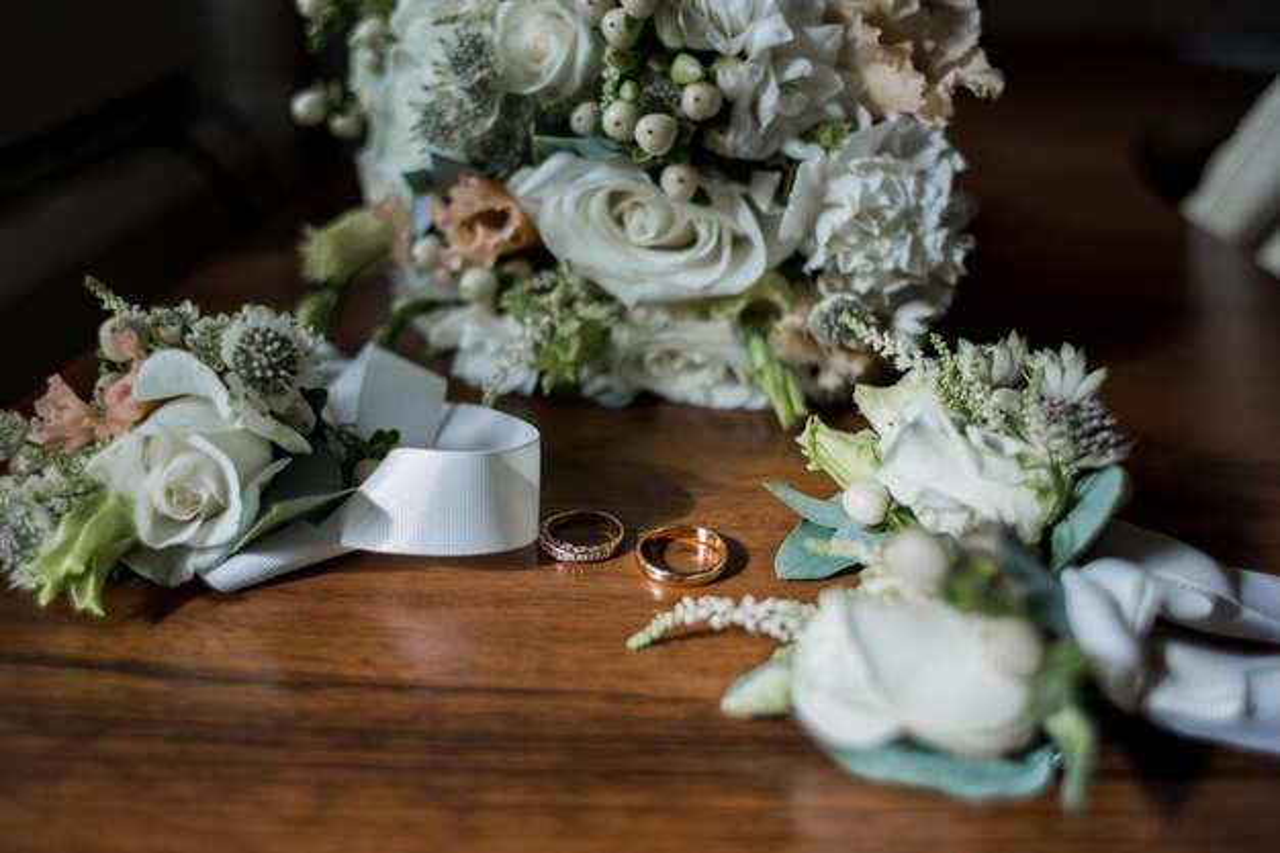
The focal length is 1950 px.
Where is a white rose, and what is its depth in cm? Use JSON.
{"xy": [647, 232], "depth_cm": 49.9}
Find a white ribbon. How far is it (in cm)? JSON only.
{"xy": [416, 481], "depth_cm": 44.1}
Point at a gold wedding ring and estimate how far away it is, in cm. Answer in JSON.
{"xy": [681, 555], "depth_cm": 45.6}
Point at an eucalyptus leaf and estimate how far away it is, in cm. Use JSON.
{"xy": [949, 770], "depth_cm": 36.9}
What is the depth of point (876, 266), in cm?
49.0
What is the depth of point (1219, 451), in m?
0.503
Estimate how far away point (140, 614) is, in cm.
42.7
